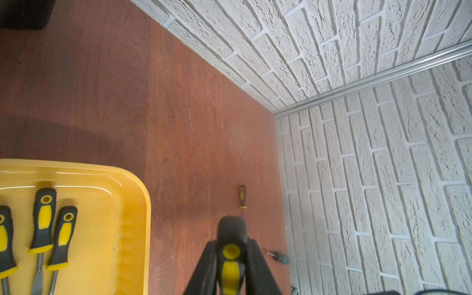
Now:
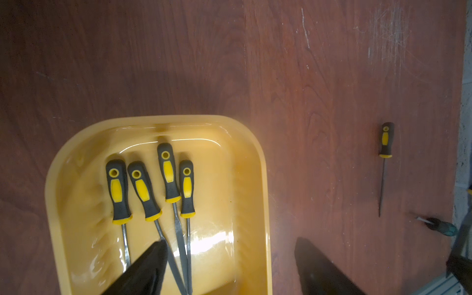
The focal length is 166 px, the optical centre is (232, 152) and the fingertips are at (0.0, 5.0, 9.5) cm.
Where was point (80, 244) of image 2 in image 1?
out of view
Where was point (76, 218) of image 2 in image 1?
out of view
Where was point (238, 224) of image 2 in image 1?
[118, 273]
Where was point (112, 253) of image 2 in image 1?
out of view
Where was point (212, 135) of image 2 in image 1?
[104, 184]
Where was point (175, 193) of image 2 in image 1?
[45, 241]
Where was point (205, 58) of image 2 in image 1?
[110, 123]
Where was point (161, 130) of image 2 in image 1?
[46, 176]
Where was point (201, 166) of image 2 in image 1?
[86, 213]
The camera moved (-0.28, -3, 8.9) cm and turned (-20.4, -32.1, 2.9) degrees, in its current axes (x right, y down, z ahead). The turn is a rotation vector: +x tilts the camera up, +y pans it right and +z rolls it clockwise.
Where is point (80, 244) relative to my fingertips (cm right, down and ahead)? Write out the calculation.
In image 1: out of view, so can't triangulate
Estimated depth ≈ 13.2 cm
Right of the camera ≈ -12.2 cm
Down from the camera ≈ 6.9 cm
From the fingertips = (right, down, depth) - fingertips = (-12.2, 6.9, 13.2) - (0.0, 5.0, 9.5) = (-12.2, 1.9, 3.7) cm
Between the fingers? no
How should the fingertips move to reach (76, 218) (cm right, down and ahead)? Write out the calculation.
In image 1: out of view, so can't triangulate
Estimated depth ≈ 13.1 cm
Right of the camera ≈ -12.4 cm
Down from the camera ≈ 4.9 cm
From the fingertips = (right, down, depth) - fingertips = (-12.4, 4.9, 13.1) - (0.0, 5.0, 9.5) = (-12.4, -0.1, 3.6) cm
Between the fingers? no
